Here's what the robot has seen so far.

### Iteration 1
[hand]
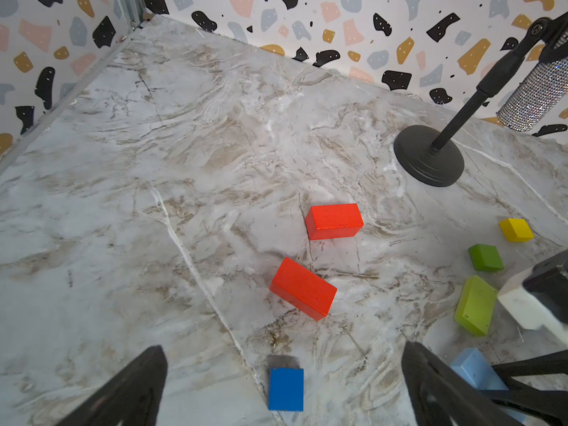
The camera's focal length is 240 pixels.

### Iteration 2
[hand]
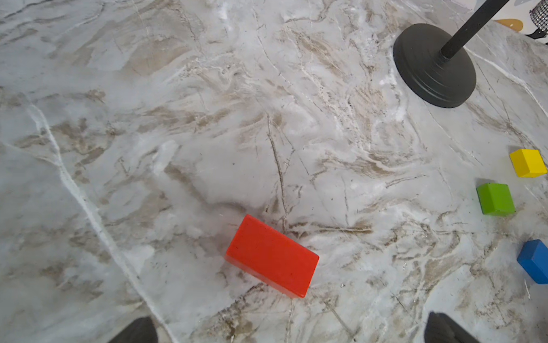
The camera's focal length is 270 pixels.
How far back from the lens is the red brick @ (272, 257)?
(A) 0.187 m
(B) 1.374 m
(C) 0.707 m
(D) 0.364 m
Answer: (A) 0.187 m
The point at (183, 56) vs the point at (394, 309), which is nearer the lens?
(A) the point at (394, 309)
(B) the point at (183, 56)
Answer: (A) the point at (394, 309)
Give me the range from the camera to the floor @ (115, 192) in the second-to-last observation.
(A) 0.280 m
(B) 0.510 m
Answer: (A) 0.280 m
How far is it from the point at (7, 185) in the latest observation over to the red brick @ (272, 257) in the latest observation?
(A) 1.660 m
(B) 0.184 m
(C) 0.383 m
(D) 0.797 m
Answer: (B) 0.184 m
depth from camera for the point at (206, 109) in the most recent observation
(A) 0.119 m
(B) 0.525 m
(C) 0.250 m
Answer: (C) 0.250 m
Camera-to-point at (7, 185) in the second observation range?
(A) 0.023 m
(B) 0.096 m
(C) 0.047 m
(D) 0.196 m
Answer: (D) 0.196 m
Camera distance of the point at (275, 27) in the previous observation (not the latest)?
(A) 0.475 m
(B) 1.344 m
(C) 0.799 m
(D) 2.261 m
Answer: (A) 0.475 m
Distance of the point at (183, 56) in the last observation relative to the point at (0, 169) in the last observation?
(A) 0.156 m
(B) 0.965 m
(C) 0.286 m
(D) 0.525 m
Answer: (A) 0.156 m
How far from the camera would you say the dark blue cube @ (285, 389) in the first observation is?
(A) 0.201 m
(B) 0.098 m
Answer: (A) 0.201 m
